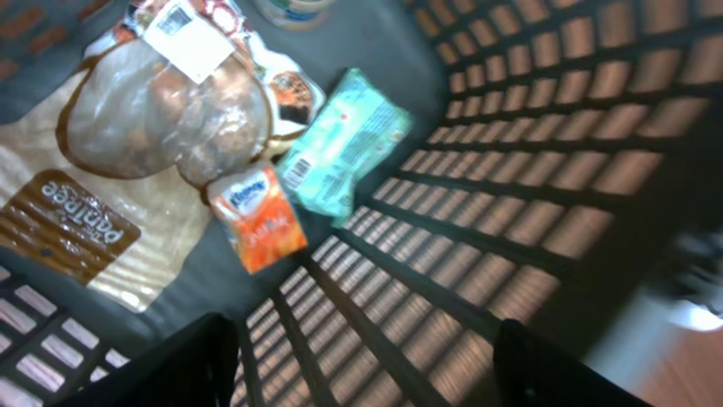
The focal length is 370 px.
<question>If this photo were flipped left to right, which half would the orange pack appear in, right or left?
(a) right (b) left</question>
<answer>(a) right</answer>
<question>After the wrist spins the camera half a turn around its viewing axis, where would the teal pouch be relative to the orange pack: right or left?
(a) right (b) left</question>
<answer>(b) left</answer>
